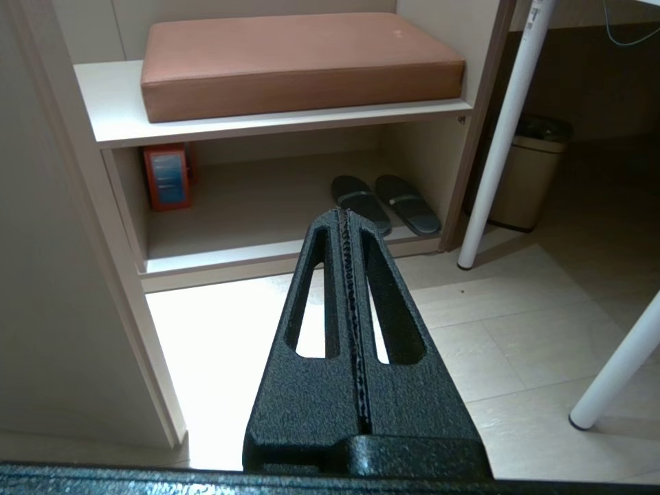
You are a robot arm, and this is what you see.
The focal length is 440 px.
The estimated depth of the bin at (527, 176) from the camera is 1299 mm.
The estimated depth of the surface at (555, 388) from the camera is 981 mm.
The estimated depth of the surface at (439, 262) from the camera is 1264 mm.
